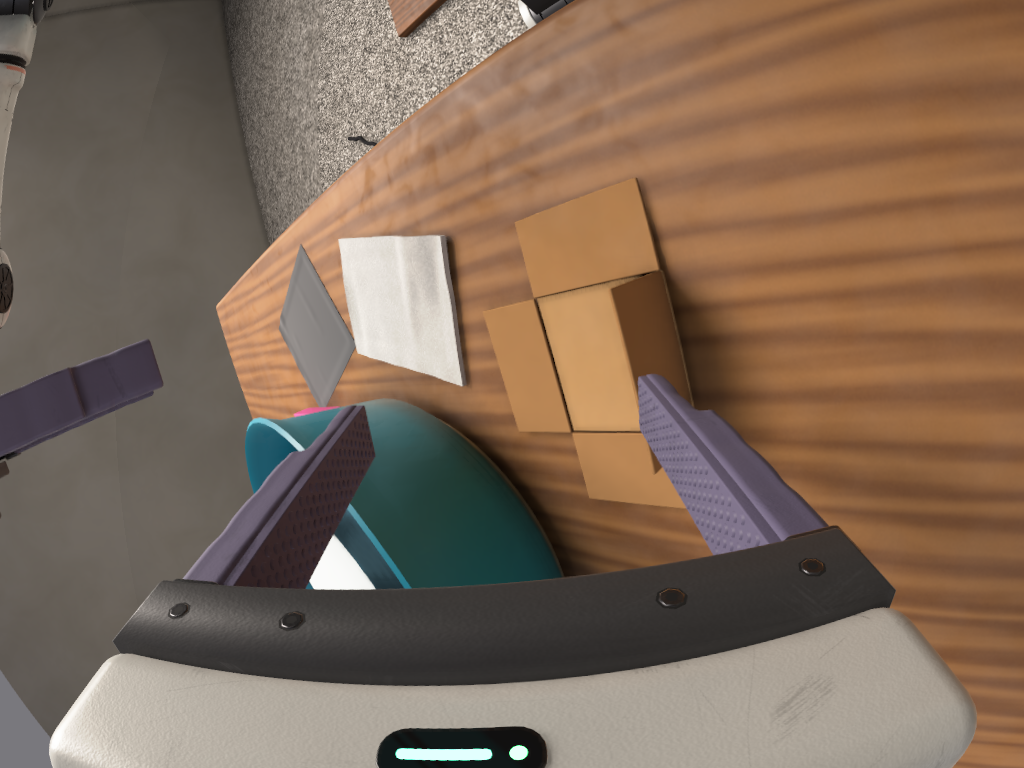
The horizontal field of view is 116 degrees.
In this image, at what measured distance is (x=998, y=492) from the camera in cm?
16.9

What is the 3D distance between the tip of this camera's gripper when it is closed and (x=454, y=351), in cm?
22.6

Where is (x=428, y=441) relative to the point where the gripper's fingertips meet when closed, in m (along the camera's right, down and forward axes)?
(-0.066, 0.034, 0.210)

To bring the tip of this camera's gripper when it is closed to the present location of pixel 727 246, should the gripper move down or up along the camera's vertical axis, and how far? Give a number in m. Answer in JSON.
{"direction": "up", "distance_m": 0.086}

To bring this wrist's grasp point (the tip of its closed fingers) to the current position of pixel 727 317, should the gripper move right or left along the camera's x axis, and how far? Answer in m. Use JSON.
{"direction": "right", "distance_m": 0.122}

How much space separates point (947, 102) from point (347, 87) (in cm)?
200.7

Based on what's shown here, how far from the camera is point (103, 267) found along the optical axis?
195.0cm

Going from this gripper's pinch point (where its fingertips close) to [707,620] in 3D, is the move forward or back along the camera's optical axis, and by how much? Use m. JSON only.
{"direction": "back", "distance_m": 0.146}

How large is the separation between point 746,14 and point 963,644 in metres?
0.381

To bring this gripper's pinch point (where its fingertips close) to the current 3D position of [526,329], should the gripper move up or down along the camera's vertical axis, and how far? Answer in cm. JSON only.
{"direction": "up", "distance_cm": 5.3}

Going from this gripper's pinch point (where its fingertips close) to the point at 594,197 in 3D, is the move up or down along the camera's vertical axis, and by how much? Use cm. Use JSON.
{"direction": "up", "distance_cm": 12.5}

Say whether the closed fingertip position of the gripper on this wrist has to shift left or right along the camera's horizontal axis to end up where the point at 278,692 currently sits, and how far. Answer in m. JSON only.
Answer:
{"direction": "left", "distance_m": 0.027}

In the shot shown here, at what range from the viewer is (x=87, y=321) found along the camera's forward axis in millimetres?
1895

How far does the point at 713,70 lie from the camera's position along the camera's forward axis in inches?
8.24

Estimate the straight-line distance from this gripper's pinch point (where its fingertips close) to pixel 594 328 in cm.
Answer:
13.5

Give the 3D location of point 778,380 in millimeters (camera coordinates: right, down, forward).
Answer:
(144, -2, 248)

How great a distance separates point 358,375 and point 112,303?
2.363 metres

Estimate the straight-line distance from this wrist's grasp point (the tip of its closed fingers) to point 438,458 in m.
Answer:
0.209

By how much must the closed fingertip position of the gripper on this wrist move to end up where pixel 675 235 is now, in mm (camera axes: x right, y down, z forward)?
(94, -96, 54)

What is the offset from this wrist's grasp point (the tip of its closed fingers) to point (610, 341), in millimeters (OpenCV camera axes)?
(66, -41, 107)
